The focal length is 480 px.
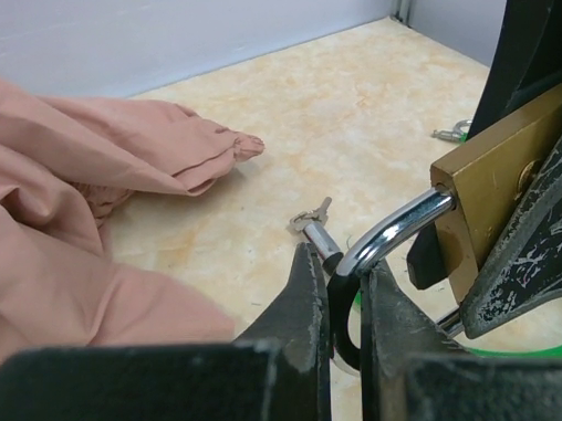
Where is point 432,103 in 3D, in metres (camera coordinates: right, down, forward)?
(0.199, -0.141, 0.605)

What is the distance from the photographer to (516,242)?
117 mm

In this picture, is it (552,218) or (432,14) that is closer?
(552,218)

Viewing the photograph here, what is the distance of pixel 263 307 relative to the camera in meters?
0.39

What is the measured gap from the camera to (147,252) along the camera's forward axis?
1.396 feet

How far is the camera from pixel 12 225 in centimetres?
29.4

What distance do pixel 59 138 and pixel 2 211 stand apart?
0.264ft

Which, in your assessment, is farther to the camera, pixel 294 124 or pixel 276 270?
pixel 294 124

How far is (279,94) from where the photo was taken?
611mm

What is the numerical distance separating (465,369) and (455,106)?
0.63 meters

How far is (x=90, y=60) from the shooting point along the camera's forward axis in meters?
0.57

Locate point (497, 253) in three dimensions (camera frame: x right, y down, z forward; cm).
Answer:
(5.7, 1.1, 11.9)

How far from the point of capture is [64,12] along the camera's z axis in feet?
1.74

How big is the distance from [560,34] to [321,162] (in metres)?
0.39

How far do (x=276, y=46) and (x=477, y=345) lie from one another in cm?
53.1

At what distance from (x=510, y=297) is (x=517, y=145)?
0.04 metres

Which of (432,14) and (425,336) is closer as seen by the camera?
(425,336)

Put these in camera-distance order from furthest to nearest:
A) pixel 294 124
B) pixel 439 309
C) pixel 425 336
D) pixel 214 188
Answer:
pixel 294 124, pixel 214 188, pixel 439 309, pixel 425 336

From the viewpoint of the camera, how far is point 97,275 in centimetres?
35.3

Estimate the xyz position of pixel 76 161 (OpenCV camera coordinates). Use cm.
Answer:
(-14.6, -3.6, 37.1)

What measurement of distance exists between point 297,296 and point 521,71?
96 millimetres

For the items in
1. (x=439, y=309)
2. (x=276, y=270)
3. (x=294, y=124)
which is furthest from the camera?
(x=294, y=124)

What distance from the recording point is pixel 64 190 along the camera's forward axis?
363mm
